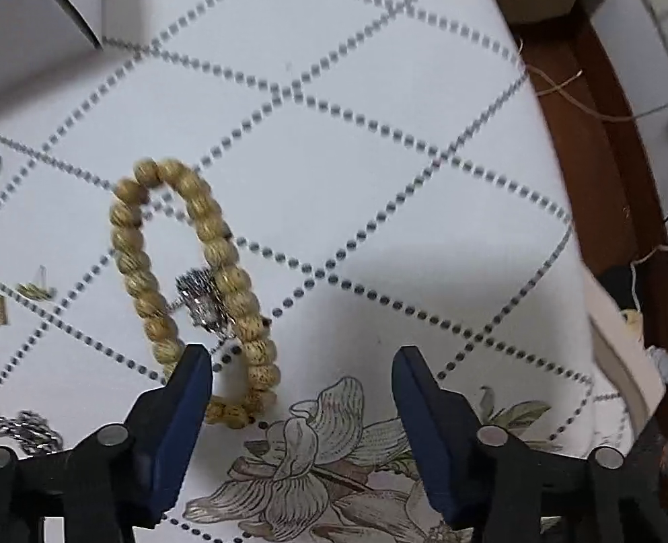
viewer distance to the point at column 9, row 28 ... 9.6 centimeters
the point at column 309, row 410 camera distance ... 13.9 centimeters
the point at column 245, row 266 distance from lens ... 13.9 centimeters
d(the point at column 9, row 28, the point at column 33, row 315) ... 11.4 centimeters
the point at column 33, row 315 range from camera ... 13.2 centimeters
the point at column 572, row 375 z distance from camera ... 14.4 centimeters
